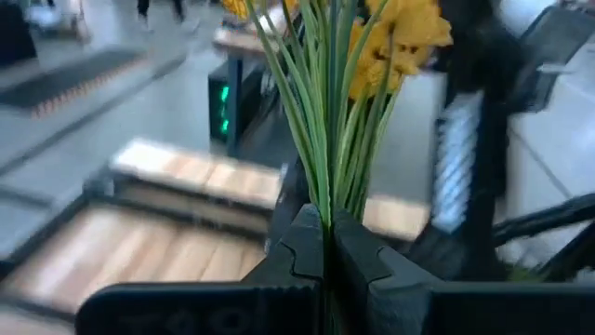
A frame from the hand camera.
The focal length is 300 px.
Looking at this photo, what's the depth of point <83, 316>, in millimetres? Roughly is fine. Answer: 35 millimeters
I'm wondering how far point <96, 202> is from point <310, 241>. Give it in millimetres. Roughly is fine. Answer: 515 millimeters
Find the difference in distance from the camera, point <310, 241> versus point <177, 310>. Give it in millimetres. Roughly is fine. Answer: 41 millimeters
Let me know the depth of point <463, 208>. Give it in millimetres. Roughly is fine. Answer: 214 millimeters
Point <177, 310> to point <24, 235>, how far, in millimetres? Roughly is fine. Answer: 504 millimeters
